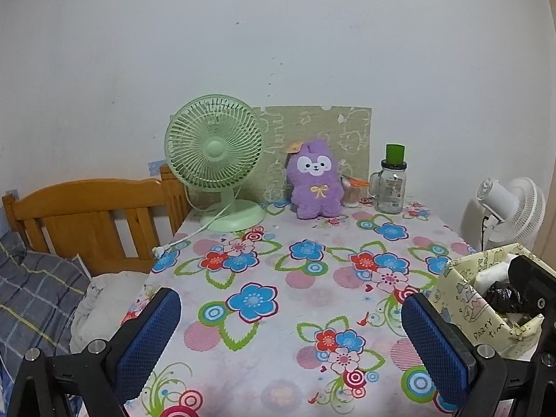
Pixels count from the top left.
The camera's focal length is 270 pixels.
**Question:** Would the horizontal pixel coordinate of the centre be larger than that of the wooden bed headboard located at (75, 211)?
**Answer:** Yes.

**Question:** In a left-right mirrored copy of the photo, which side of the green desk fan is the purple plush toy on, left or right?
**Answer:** Left.

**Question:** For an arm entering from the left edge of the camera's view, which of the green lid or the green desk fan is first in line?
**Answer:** The green desk fan.

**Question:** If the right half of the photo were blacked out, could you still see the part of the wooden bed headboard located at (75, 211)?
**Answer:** Yes.

